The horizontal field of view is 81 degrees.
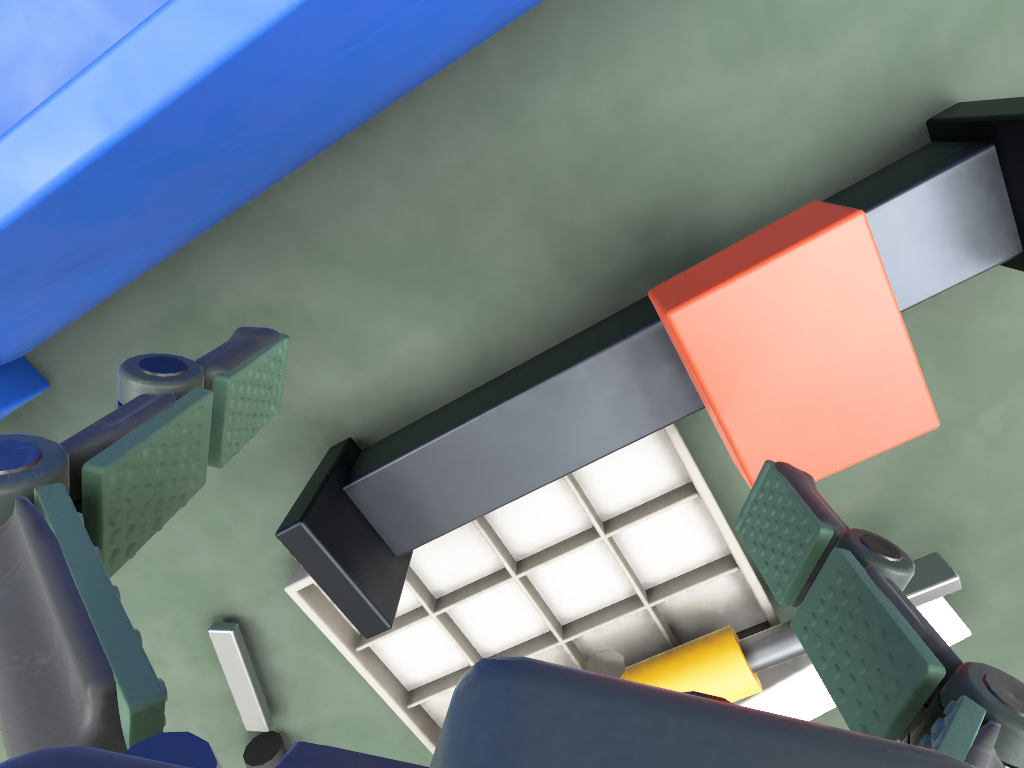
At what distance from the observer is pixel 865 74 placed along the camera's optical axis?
10.14 inches

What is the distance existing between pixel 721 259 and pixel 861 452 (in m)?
0.089

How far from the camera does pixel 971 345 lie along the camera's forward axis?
0.302 meters

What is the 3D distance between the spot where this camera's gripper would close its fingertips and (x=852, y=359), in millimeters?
124

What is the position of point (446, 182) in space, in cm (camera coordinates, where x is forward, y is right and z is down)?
(27.8, -3.1, -9.4)

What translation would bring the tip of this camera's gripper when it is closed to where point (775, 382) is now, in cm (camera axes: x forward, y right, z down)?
(4.1, 9.1, -1.5)

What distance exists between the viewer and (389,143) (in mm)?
272

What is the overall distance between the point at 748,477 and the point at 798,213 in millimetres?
100

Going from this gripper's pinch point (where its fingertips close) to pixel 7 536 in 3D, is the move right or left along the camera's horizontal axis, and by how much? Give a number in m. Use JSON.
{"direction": "left", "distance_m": 0.074}

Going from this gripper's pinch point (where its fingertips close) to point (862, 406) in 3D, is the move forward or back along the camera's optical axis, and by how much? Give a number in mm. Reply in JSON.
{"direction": "forward", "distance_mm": 44}

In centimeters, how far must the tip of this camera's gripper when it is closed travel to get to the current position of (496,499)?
13.2

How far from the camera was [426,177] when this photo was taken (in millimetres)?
278

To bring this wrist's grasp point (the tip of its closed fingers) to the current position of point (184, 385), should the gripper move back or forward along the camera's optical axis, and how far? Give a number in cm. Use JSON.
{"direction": "back", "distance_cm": 4.8}

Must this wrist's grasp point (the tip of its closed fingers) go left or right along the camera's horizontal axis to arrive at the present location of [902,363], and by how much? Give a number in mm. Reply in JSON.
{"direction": "right", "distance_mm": 134}

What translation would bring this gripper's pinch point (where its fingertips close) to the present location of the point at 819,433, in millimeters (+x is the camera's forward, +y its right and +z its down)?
(49, 110, 3)

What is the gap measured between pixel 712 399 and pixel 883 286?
0.066 meters

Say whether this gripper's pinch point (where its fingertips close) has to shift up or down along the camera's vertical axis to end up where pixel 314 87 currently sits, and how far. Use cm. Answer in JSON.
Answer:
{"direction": "up", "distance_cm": 10.0}

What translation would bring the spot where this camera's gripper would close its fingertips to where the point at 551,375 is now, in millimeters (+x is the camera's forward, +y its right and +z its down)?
(101, 15, -19)

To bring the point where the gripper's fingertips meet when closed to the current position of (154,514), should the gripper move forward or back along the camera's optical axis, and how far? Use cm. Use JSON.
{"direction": "back", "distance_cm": 5.8}

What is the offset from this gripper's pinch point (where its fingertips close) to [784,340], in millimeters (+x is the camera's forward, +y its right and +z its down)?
(35, 91, -30)
